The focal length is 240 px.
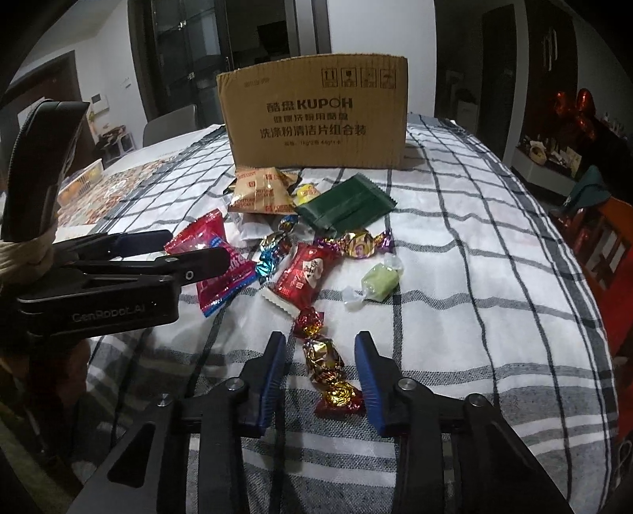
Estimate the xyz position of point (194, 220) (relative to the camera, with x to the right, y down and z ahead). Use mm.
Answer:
(-142, -58, 244)

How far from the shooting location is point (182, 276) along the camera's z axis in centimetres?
11.4

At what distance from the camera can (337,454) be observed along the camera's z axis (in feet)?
0.30

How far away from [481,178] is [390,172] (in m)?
0.14

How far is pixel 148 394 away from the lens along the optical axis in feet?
0.38

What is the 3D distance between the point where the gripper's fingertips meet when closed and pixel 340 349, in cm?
1.4

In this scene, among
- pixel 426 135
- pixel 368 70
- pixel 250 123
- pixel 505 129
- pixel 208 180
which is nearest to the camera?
pixel 368 70

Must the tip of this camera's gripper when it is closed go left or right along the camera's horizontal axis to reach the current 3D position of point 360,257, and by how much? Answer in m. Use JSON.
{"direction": "right", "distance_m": 0.029}

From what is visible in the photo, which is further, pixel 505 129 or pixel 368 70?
pixel 505 129

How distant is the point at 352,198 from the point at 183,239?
0.15m

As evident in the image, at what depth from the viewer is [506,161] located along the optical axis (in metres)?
1.83

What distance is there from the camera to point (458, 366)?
0.12 metres

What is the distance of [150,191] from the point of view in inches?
13.55

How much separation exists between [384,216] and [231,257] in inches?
5.50

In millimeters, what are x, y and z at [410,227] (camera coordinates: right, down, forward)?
(80, -39, 204)

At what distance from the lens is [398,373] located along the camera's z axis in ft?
0.28

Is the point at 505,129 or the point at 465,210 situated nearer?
the point at 465,210

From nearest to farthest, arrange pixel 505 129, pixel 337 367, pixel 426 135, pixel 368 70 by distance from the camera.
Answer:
pixel 337 367, pixel 368 70, pixel 426 135, pixel 505 129

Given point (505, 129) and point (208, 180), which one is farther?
point (505, 129)

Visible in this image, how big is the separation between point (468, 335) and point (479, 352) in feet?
0.04

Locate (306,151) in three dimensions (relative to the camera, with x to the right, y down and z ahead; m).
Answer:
(-0.017, -0.155, 0.285)

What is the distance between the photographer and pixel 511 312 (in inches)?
5.26

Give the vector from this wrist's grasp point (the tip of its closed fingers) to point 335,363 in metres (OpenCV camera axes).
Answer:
(0.007, 0.008, -0.016)

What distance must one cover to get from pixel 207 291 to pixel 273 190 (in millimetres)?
107

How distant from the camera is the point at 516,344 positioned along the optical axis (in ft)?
0.38

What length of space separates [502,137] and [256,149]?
2949 millimetres

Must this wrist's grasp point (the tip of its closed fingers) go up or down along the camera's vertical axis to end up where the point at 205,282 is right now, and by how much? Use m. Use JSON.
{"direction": "up", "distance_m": 0.030}
